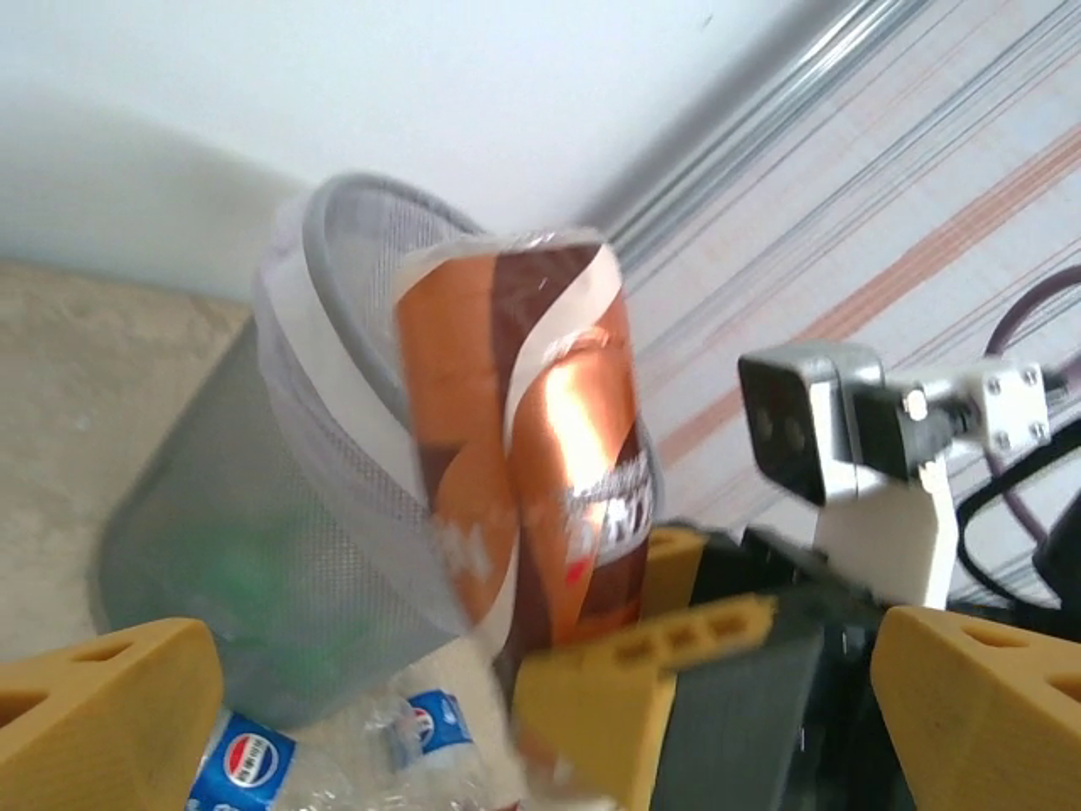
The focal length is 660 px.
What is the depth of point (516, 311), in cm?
14.4
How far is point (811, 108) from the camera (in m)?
0.755
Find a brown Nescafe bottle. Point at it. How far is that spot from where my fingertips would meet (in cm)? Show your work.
Where the fingertips would meet: pixel (539, 641), depth ≈ 9.4 cm
Brown Nescafe bottle: pixel (512, 325), depth ≈ 14.3 cm
Ahead = object depth - fingertip depth = 14.3 - 9.4 = 4.9 cm
Right of the fingertips ≈ -0.5 cm
Down from the fingertips ≈ -5.1 cm
Total distance = sqrt(ahead^2 + right^2 + down^2) = sqrt(4.9^2 + (-0.5)^2 + (-5.1)^2) = 7.1 cm
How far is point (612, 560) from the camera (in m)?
0.157
